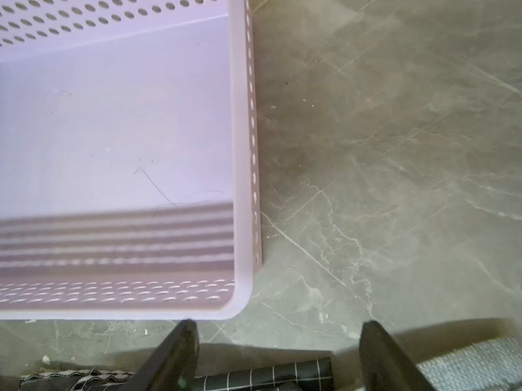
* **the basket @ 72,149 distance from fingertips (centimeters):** 29.3
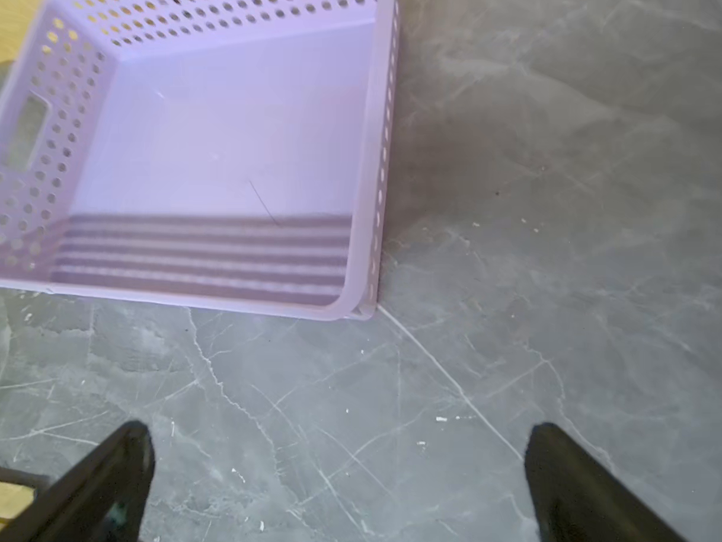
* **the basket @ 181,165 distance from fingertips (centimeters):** 31.5
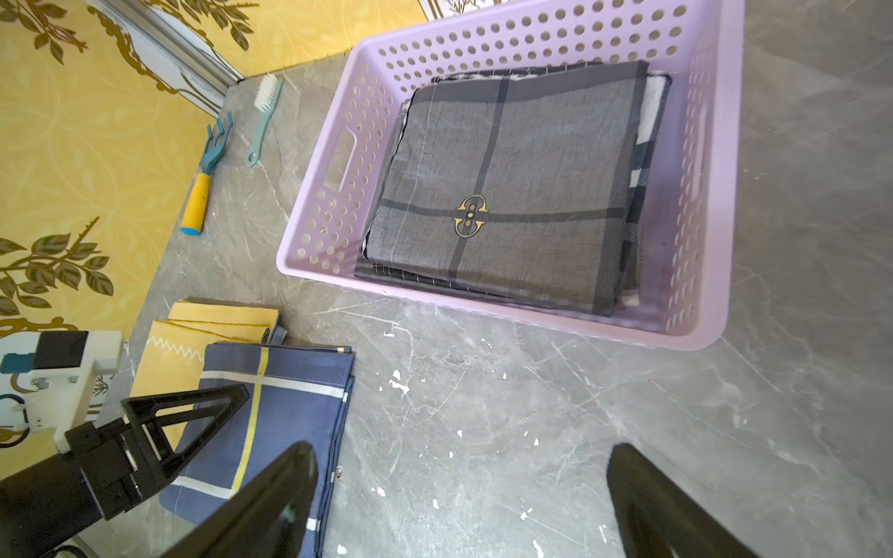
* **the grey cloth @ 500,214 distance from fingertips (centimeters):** 20.8
